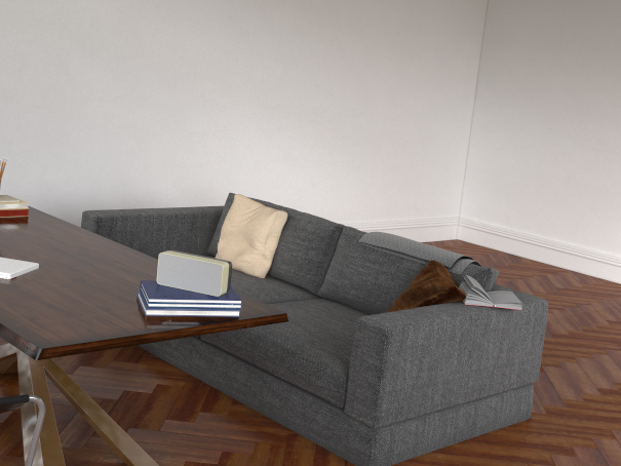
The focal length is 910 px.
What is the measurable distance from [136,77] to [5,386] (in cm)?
299

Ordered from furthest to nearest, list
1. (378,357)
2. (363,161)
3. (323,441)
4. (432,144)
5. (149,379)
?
(432,144) > (363,161) > (149,379) > (323,441) > (378,357)

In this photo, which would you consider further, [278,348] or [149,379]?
[149,379]

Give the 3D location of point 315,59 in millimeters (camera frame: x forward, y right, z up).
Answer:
(7933, 46, 1521)

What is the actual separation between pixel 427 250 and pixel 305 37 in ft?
11.5

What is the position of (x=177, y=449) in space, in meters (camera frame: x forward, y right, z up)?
(3.99, -0.58, -0.94)

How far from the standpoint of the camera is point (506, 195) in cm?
928

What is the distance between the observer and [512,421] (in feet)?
15.2

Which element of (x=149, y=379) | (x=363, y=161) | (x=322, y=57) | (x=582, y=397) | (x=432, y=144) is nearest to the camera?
(x=149, y=379)

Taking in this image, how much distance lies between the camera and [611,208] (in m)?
8.41

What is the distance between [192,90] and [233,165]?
2.47 ft

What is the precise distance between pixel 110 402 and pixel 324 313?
1.21m

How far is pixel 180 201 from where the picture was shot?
7298mm

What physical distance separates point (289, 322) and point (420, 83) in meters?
4.81

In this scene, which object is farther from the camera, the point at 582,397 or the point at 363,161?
the point at 363,161

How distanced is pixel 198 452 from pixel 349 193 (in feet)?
15.9

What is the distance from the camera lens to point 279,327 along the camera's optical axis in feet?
15.0

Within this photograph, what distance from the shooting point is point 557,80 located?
8.76 metres

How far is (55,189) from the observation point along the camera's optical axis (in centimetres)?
657

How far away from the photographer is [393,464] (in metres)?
4.04

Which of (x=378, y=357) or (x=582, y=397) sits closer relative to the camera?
(x=378, y=357)

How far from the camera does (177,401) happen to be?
14.8ft

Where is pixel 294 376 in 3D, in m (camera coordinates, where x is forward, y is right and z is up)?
(4.26, -0.07, -0.67)
